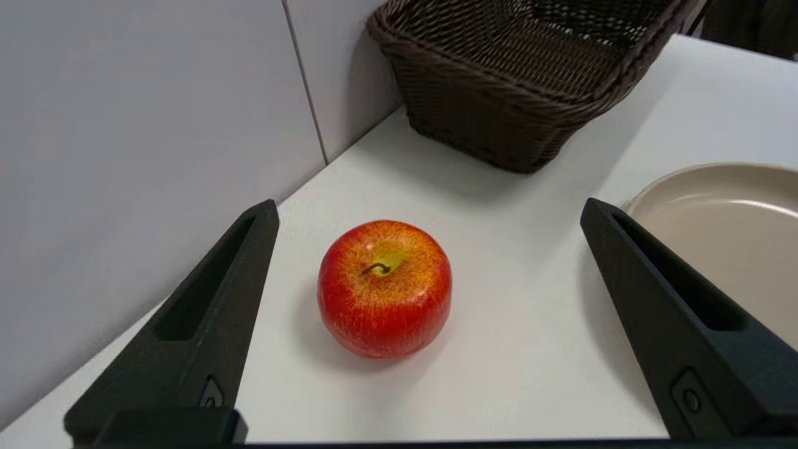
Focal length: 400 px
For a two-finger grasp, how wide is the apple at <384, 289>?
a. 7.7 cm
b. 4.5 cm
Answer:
a
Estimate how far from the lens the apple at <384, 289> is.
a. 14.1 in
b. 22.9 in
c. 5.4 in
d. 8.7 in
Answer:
d
